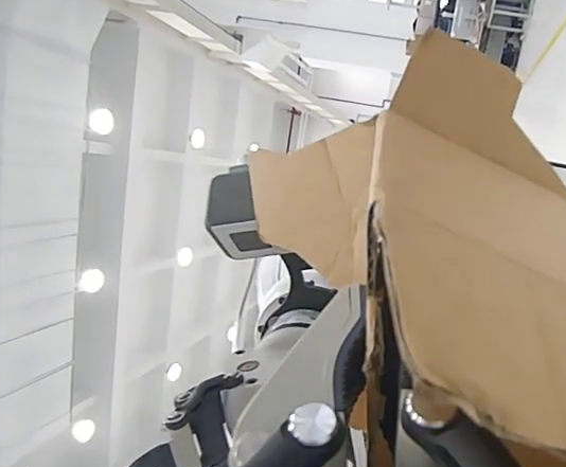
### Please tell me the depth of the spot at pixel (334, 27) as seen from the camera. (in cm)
It's roughly 581.0 centimeters from the lens.

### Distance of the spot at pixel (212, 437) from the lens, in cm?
Estimated at 25.1 centimeters.

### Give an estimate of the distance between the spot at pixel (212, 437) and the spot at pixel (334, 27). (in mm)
It's about 6084 millimeters.

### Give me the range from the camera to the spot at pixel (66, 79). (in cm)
Looks like 518.1 centimeters.

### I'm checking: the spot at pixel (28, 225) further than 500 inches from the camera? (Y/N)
N

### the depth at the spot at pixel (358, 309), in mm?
112 millimeters or so.

